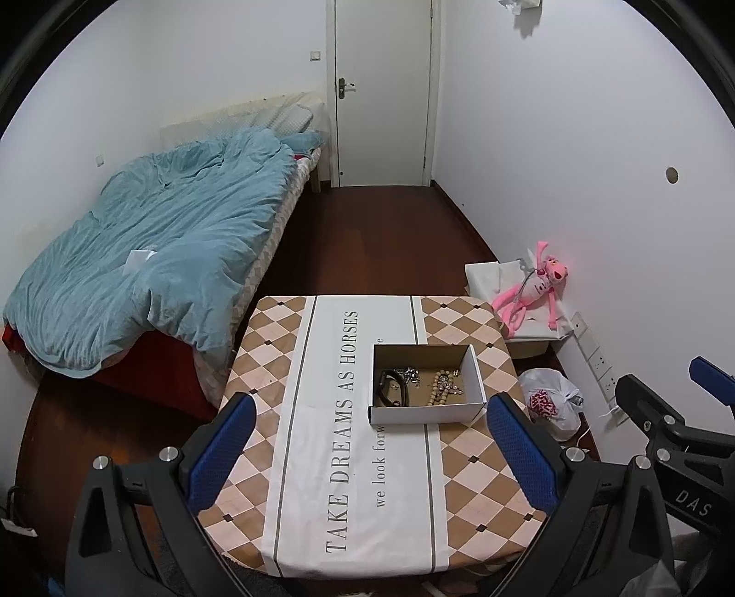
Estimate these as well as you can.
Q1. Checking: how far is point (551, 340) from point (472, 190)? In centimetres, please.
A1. 118.3

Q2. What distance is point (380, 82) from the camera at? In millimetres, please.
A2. 1748

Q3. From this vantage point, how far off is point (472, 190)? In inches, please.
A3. 65.4

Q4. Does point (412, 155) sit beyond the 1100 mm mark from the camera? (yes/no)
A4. yes

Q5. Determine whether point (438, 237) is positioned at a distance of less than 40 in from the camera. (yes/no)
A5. no

